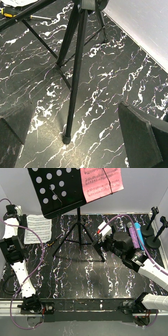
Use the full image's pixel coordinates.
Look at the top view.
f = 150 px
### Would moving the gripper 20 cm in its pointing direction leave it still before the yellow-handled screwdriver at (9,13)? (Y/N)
Y

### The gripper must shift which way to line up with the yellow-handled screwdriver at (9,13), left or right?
left

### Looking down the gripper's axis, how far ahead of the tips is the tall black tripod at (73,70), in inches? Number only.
4.6

